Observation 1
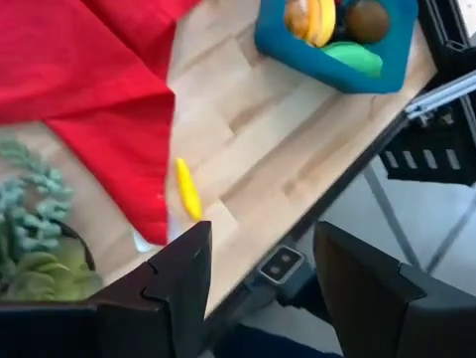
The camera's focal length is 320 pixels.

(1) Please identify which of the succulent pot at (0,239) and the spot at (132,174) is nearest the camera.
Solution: The succulent pot at (0,239).
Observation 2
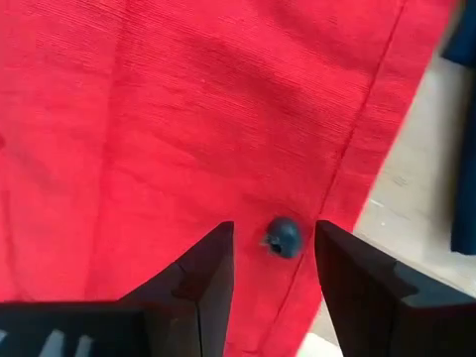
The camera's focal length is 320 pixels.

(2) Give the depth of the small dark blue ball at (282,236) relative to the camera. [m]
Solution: ~0.121 m.
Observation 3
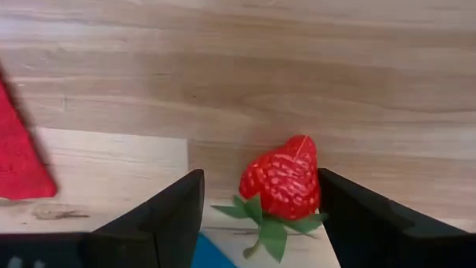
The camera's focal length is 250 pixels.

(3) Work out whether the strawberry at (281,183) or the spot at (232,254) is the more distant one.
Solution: The spot at (232,254).
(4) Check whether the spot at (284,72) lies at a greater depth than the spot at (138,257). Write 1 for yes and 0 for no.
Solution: 1
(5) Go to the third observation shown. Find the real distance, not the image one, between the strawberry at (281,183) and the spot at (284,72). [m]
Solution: ~0.042 m.
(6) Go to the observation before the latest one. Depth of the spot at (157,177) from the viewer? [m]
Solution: ~0.124 m.
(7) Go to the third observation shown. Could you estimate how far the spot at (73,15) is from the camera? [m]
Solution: ~0.091 m.
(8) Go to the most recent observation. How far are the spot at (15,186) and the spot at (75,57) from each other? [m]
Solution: ~0.078 m.
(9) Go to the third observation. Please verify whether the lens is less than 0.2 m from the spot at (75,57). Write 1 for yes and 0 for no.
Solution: 1
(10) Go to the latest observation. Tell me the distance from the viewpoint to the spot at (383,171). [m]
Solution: ~0.114 m.
